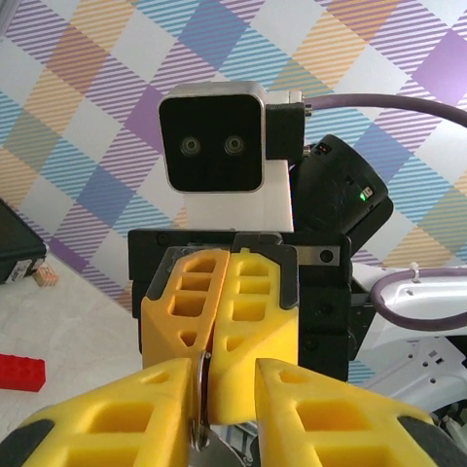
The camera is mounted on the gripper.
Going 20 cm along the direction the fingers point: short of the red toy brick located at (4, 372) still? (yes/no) yes
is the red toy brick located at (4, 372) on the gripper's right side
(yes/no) no
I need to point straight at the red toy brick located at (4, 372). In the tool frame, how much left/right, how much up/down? 23.6 cm to the left / 24.4 cm down
